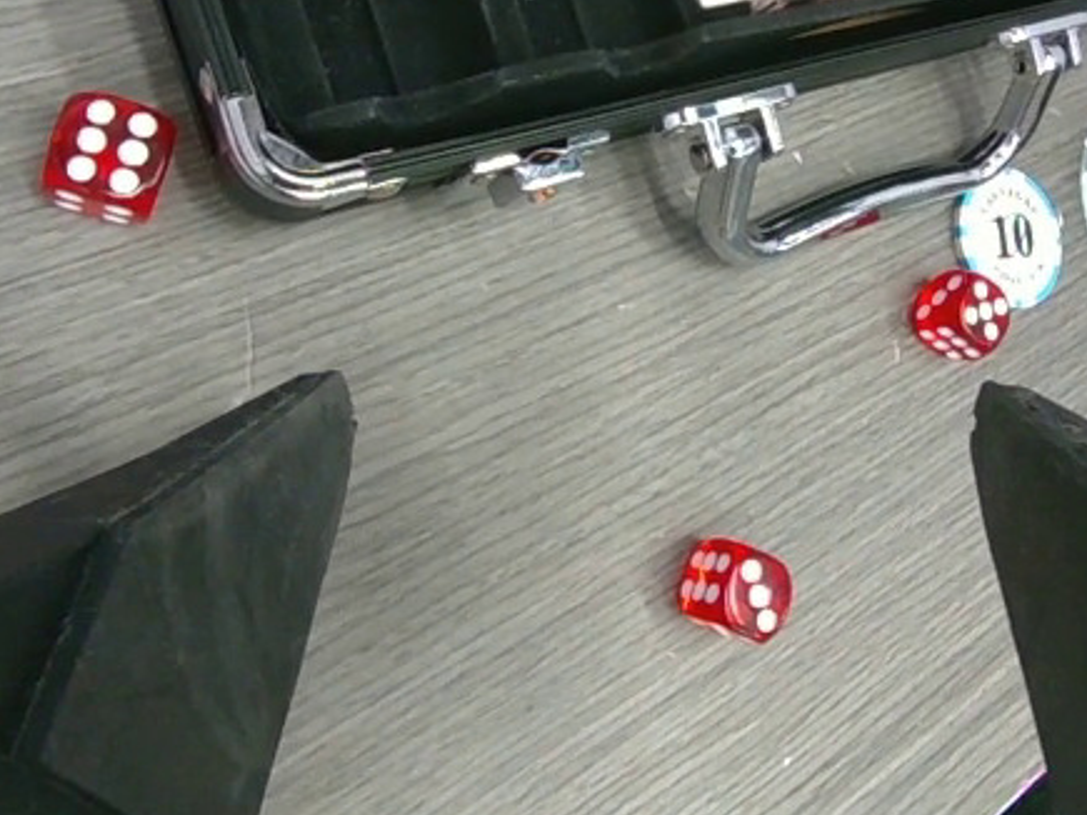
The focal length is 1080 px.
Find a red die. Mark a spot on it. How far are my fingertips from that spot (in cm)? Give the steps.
Where the fingertips would meet: pixel (654, 401), depth ≈ 14.9 cm
Red die: pixel (113, 138), depth ≈ 17.7 cm
Forward = object depth - fingertip depth = 17.7 - 14.9 = 2.8 cm
Right of the fingertips ≈ -9.0 cm
Down from the fingertips ≈ -4.0 cm
Straight-line distance = sqrt(forward^2 + right^2 + down^2) = sqrt(2.8^2 + (-9.0)^2 + (-4.0)^2) = 10.2 cm
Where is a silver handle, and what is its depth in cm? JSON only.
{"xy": [733, 126], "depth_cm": 22.2}
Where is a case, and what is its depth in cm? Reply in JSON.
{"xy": [423, 51], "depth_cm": 21.3}
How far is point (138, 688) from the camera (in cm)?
9.1
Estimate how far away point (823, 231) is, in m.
0.261
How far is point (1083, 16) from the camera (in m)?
0.280
